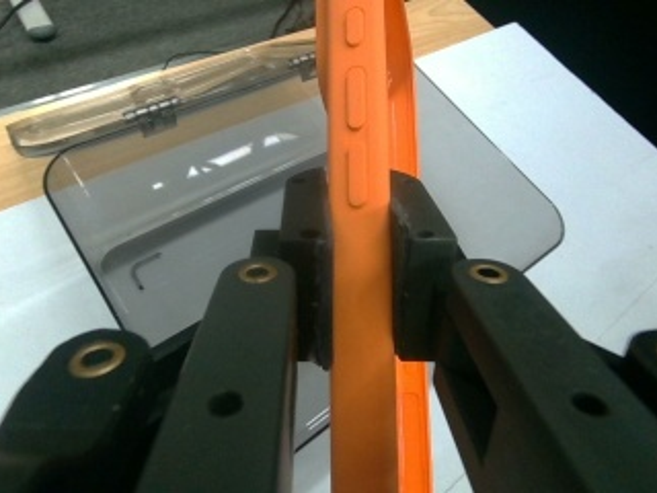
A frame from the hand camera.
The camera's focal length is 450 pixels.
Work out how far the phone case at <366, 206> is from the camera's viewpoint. 9.5 centimeters
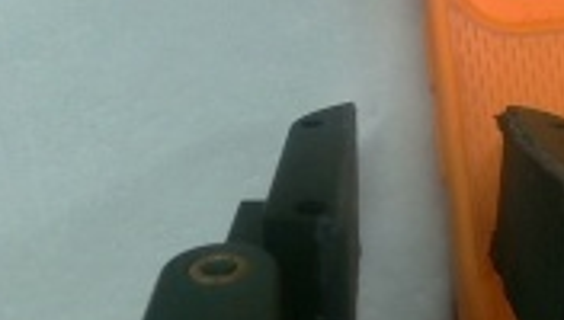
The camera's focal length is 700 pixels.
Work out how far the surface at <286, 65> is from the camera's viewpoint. 11.7 centimeters
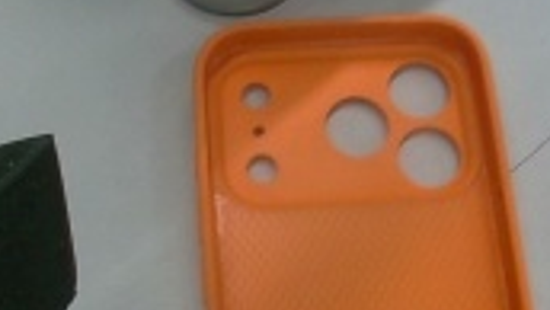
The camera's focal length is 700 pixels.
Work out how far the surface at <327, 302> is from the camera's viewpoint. 16.5 centimeters
